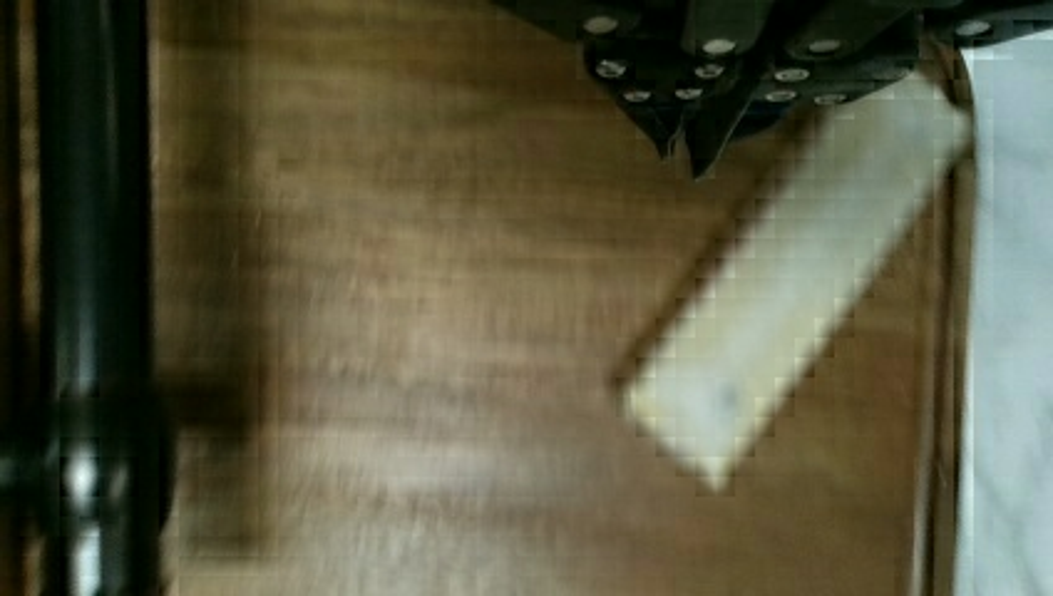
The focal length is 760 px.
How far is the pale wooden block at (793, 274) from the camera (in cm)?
20.9
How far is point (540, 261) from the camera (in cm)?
23.3
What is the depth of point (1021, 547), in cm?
24.3
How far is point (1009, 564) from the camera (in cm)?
24.2
